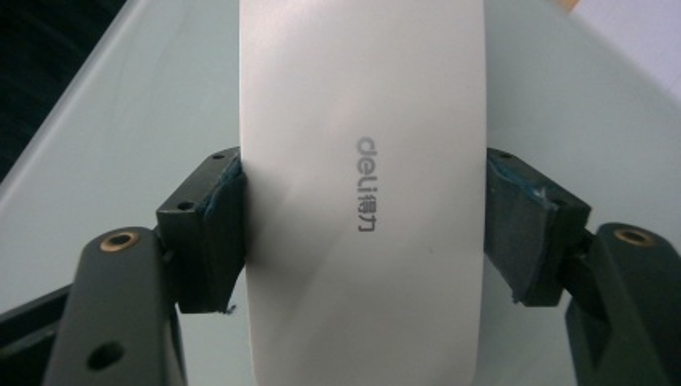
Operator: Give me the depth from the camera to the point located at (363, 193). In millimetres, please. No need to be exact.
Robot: The camera is 97 millimeters from the point located at (363, 193).
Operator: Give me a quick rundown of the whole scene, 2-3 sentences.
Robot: A dark two-jaw gripper has its pads on either side of a smooth white object with rounded edges and grey "deli 得力" branding. Below it is a plain pale surface, with a dark area in the top left corner. I can't tell exactly what the white object is.
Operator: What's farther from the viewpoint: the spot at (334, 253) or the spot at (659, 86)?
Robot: That would be the spot at (659, 86).
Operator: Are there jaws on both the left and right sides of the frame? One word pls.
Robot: Yes
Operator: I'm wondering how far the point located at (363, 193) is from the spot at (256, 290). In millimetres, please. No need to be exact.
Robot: 42 millimeters or so.
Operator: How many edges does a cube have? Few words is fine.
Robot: 12 edges
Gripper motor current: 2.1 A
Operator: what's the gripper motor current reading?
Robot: 2.1 A
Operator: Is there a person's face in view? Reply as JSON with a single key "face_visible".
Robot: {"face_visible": false}
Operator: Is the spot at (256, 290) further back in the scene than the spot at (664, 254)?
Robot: Yes
